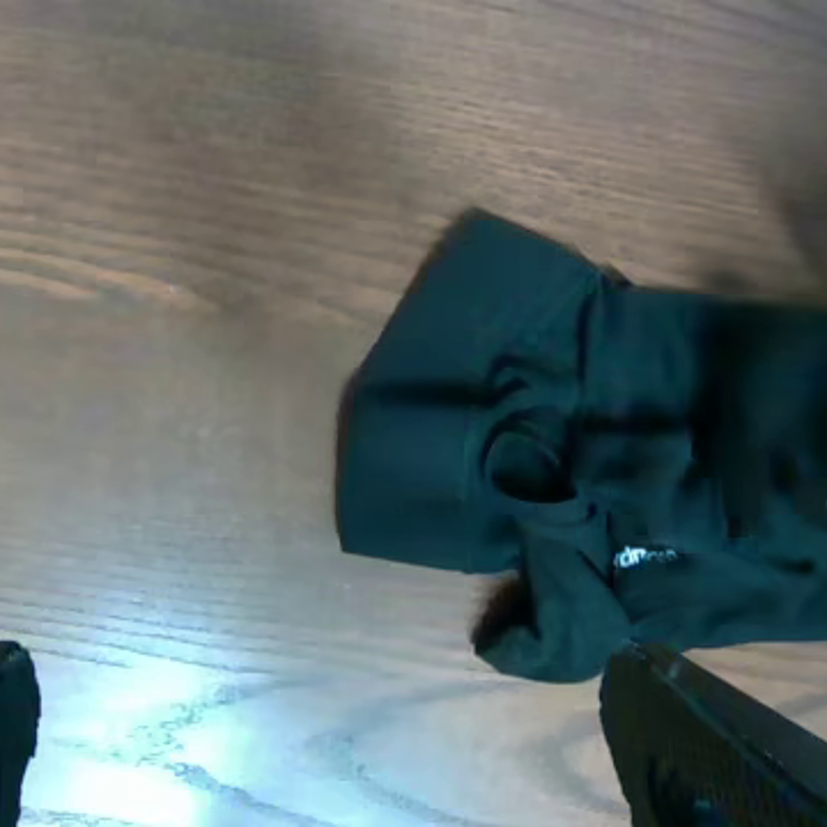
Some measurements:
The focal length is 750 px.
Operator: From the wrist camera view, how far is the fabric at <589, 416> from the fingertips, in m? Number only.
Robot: 0.334
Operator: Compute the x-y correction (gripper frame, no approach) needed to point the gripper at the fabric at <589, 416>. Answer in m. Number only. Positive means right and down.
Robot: (0.142, 0.103)
